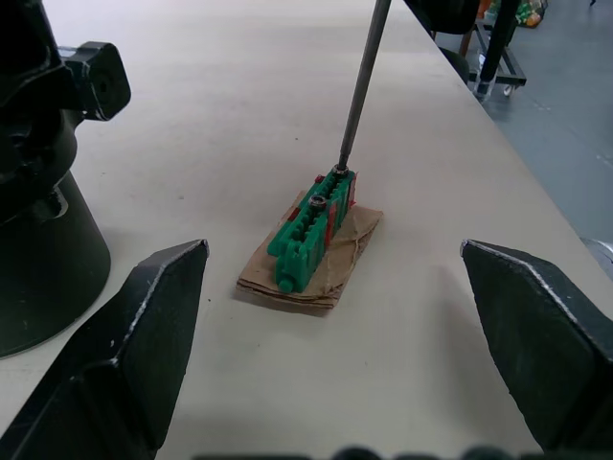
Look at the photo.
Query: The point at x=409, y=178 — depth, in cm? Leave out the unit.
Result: 14.9
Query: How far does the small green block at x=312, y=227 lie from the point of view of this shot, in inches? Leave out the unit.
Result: 4.0
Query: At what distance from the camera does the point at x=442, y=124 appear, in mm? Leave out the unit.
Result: 183
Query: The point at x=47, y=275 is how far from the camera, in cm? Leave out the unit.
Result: 8.6
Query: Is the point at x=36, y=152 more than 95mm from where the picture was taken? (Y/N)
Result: N
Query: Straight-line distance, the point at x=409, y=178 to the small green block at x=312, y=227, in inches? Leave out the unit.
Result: 2.5
